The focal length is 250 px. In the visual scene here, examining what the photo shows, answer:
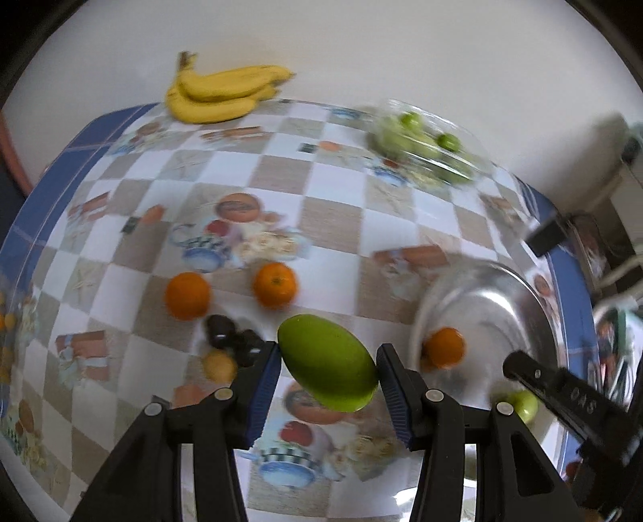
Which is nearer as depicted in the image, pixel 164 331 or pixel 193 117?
pixel 164 331

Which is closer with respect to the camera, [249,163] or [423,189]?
[249,163]

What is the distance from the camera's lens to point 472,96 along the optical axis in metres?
0.292

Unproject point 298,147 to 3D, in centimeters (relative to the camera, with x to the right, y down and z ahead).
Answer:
(-3.7, -18.1, 29.5)

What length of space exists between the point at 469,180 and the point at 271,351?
14.27 inches

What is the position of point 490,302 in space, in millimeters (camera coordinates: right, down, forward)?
(193, 23, 242)

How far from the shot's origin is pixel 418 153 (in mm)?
294

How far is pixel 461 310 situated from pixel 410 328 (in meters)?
0.067

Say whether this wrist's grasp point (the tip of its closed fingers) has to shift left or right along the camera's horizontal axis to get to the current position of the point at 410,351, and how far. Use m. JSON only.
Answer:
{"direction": "right", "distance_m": 0.065}

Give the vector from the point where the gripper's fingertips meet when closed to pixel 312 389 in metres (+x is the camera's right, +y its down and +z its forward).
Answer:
(-0.006, 0.016, -0.021)

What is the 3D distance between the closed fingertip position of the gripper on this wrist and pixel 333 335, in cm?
2.3

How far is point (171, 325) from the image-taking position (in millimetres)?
183

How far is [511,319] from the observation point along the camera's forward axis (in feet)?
0.783

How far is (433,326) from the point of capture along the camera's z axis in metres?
0.220

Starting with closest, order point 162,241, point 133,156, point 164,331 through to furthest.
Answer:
point 164,331
point 162,241
point 133,156

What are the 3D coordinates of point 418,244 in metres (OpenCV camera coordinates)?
(0.103, -0.042, 0.258)

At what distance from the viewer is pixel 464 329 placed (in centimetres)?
22.5

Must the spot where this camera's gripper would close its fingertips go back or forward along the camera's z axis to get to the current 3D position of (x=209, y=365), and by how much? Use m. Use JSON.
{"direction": "forward", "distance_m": 0.029}

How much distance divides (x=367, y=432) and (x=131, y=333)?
226mm

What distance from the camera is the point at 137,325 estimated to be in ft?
0.576

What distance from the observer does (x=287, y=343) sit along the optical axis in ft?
0.371

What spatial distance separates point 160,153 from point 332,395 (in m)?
0.376

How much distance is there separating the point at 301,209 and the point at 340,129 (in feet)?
0.622

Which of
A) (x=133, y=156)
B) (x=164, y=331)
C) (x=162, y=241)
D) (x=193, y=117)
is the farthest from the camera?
(x=193, y=117)

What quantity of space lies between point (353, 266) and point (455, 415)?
0.182 metres

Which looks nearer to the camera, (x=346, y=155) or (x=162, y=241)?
(x=162, y=241)

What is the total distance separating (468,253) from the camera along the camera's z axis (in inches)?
10.64
